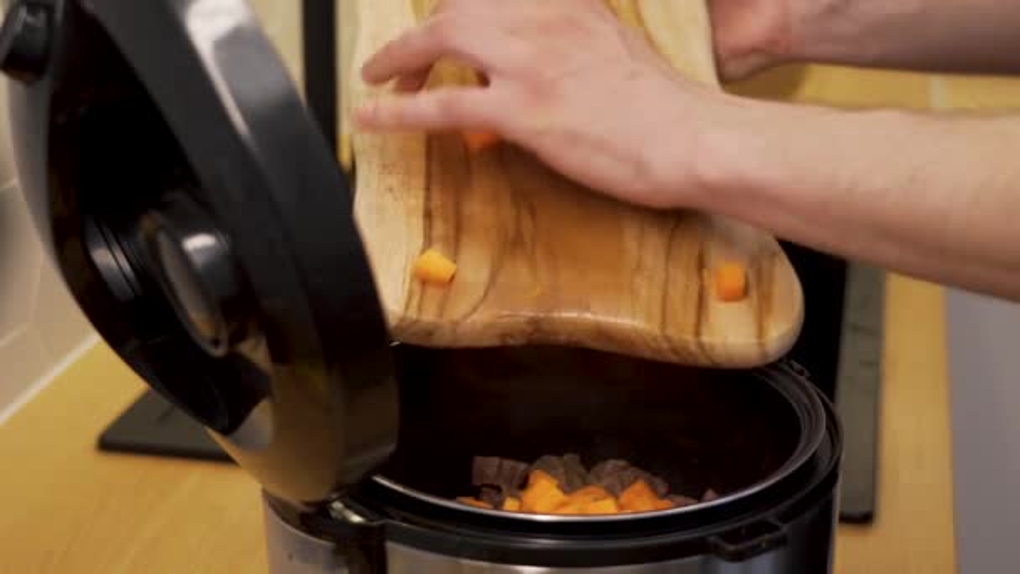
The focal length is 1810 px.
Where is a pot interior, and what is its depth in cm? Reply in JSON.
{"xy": [586, 418], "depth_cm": 94.3}
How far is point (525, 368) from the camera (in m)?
0.937
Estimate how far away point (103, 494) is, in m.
1.038
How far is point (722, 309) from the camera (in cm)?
88.6
